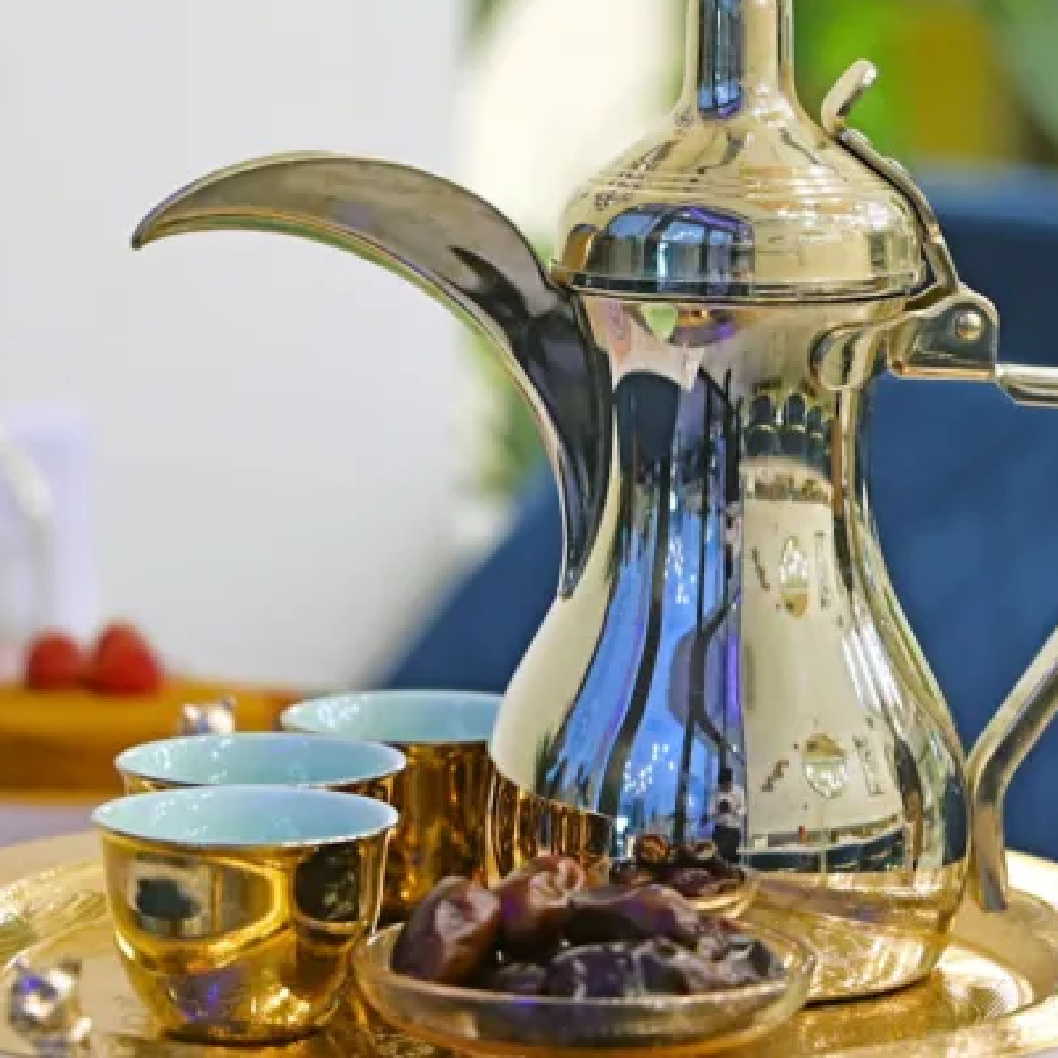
gripper opening for the ceramic cup with blue interior located at x=244, y=903 (mm): 64
lens-to-silver coffee pot located at x=737, y=484 distance (mm): 1062
the ceramic cup with blue interior located at x=244, y=903 distance from viewpoint (mm): 1008
depth at the date fruit located at x=631, y=916 (mm): 978
the orange cake slice located at x=64, y=732 depth (mm): 1327
camera-to-pile of dates located at x=573, y=937 distance (mm): 981
max dimension of the pile of dates located at x=573, y=937 (mm): 85
